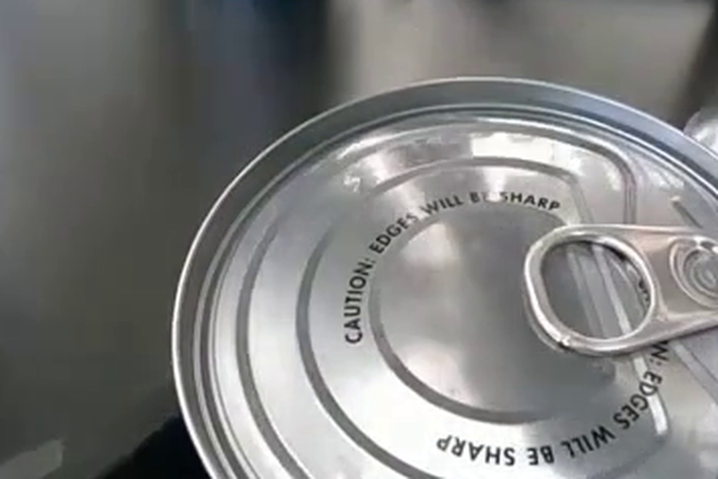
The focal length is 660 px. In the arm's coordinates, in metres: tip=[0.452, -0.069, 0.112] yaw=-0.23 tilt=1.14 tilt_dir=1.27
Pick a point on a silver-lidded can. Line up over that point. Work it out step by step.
Silver-lidded can: pixel (508, 352)
Going straight down, the gripper lands at: (491, 385)
Gap right in the picture ~ -0.004 m
Gap up in the picture ~ -0.013 m, after correcting for the viewing angle (in raw pixels, the point is above the landing spot)
Picture right, in the arm's axes = (cos(yaw), sin(yaw)) = (cos(-0.23), sin(-0.23)) = (0.974, -0.228)
Picture up, in the arm's axes = (-sin(yaw), cos(yaw)) = (0.228, 0.974)
Move = gap right * picture right + gap up * picture up = -0.004 * (0.974, -0.228) + (-0.013) * (0.228, 0.974) = (-0.007, -0.012) m
Goal = tip + move = (0.452, -0.069) + (-0.007, -0.012) = (0.445, -0.081) m
Distance to move = sqrt((-0.007)**2 + (-0.012)**2) = 0.014 m
Lined up to begin with (within 0.02 m)? 0.014 < 0.02, so yes
